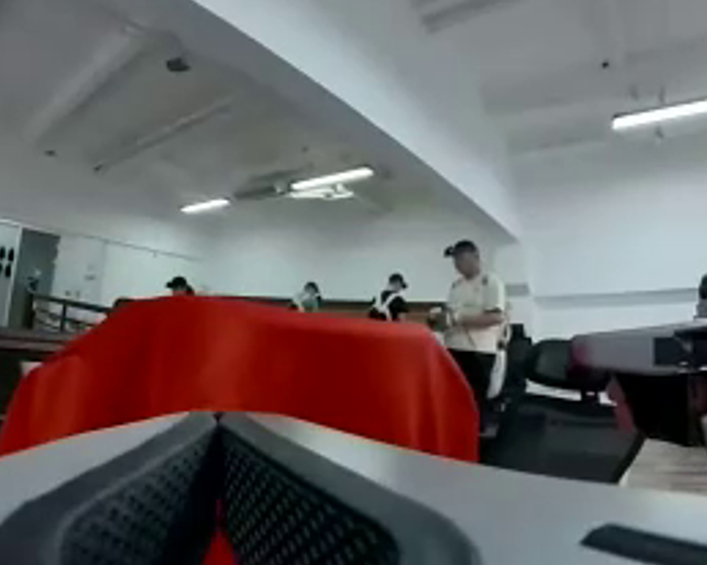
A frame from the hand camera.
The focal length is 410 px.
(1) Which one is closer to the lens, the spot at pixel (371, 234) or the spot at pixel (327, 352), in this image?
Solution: the spot at pixel (327, 352)
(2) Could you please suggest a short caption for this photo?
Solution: Red cloth in a busy workroom
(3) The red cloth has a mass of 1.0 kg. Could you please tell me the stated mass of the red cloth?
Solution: 1.0 kg
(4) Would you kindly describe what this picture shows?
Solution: A large red cloth is draped in front of the camera in a white-walled room with ceiling lights, with a person in a cap and light shirt standing behind it and several other people farther back.
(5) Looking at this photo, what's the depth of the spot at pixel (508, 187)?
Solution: 5.07 m
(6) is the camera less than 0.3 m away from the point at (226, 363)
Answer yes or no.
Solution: yes
